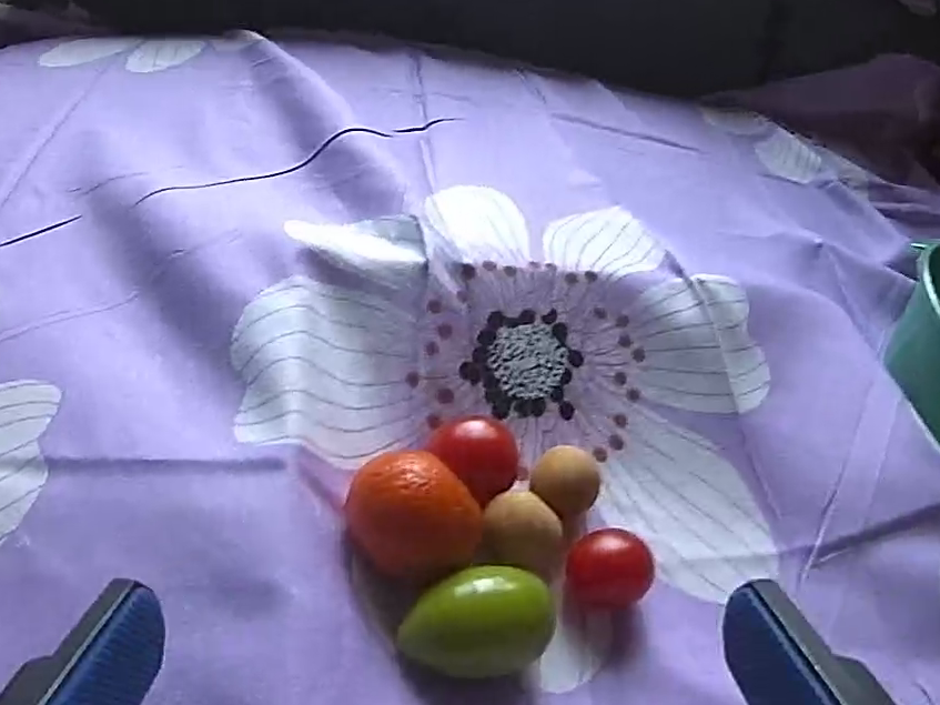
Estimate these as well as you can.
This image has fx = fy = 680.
**Question:** Suppose a robot must pull the purple flowered cloth near (107, 312), not push it, so it lines up with the image centre. Which side of the purple flowered cloth near (107, 312) should the gripper hold, left or right?
1: left 2: right
**Answer:** 2

**Question:** Looking at a transparency of this image from its reverse side, is the purple flowered cloth near (107, 312) to the right or left?
1: left 2: right
**Answer:** 2

